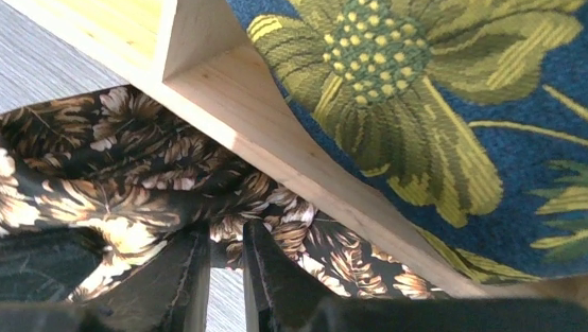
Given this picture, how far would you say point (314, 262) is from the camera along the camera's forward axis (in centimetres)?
16.0

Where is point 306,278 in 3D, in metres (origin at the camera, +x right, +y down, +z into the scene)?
(0.002, 0.023, 0.093)

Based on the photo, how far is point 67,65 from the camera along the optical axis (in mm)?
198

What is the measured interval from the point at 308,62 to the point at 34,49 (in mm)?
190

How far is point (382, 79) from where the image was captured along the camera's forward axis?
63mm

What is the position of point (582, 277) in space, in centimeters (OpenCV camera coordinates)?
(5.8, 2.3, 10.2)

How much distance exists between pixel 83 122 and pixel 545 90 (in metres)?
0.10

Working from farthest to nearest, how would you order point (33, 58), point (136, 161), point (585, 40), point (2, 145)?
point (33, 58), point (136, 161), point (2, 145), point (585, 40)

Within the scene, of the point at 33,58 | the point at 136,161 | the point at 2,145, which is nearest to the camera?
the point at 2,145

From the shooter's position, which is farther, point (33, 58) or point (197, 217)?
point (33, 58)

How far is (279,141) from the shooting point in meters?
0.11

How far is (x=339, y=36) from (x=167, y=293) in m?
0.05

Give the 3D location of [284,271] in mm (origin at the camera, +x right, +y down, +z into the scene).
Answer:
(-2, 22, 95)

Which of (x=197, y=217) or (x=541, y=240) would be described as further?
(x=197, y=217)

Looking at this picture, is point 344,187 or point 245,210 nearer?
point 344,187

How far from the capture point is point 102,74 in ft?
0.63

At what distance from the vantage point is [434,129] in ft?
0.21

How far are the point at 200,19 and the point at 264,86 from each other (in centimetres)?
2.6

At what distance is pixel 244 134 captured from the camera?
0.349 ft

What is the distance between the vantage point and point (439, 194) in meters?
0.07

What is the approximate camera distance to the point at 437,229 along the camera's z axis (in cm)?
7.3

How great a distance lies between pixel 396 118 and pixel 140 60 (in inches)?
2.95
